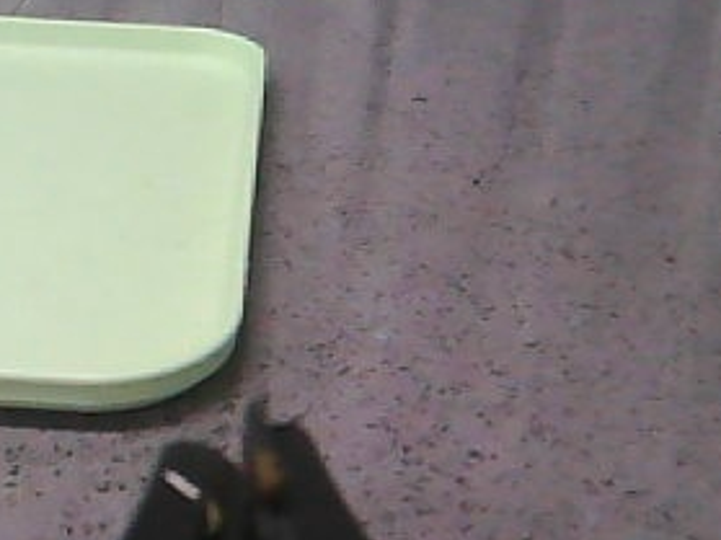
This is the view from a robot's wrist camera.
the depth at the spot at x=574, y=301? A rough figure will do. 0.36 meters from the camera.
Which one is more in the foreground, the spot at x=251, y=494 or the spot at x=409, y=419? The spot at x=251, y=494, I think.
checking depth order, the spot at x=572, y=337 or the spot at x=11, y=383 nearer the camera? The spot at x=11, y=383, it seems.
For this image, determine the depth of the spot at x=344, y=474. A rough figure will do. Estimated at 0.28 meters.
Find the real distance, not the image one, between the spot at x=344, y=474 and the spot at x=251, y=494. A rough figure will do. I get 0.18 meters.
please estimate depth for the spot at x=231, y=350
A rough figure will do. Approximately 0.30 meters.
